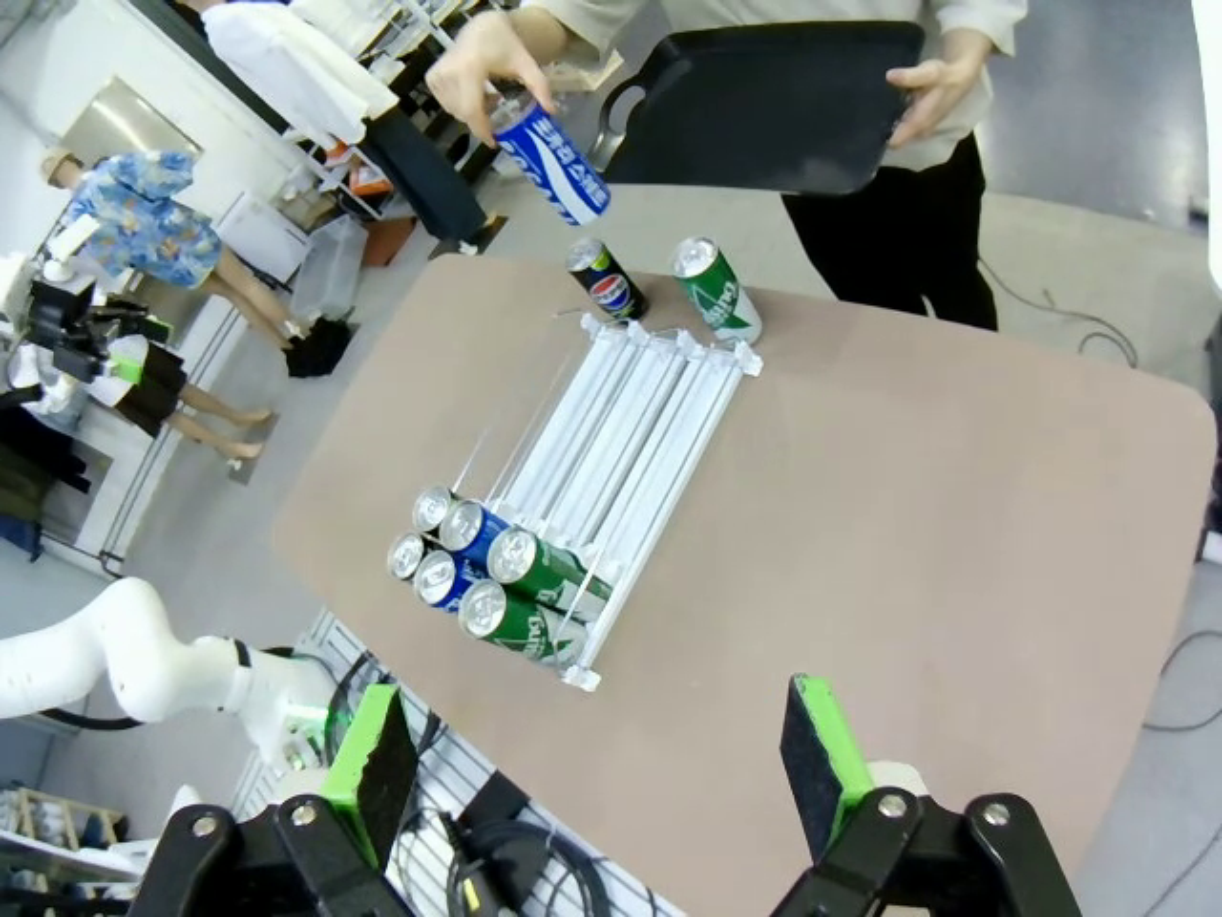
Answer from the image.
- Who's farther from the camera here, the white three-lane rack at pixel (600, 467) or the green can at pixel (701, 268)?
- The white three-lane rack
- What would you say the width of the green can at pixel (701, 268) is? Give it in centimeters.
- 4.9 centimeters
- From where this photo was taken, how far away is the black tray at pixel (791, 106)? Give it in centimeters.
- 56.4 centimeters
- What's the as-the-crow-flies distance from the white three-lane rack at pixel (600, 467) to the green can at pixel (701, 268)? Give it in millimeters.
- 244 millimeters
